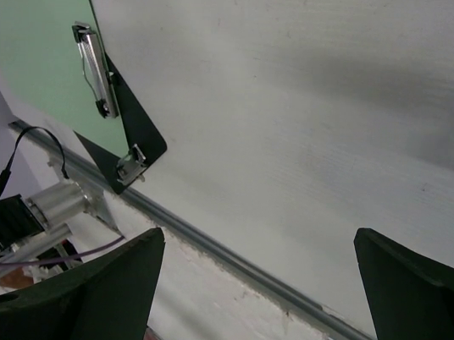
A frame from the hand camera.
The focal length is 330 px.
To grasp the metal clip at (91, 53), the jaws have to slide left.
Looking down the gripper's axis, the fingertips are behind the metal clip at (91, 53) by 228 mm.
